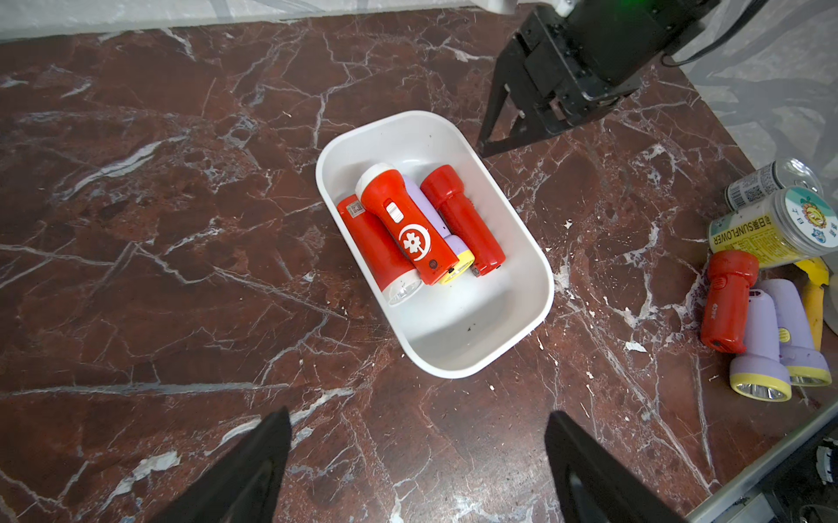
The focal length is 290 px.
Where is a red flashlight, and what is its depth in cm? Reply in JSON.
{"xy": [725, 303], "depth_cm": 35.8}
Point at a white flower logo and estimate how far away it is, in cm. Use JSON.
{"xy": [412, 243], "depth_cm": 27.2}
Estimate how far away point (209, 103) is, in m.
0.35
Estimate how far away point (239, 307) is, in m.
0.29
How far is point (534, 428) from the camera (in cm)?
30.0
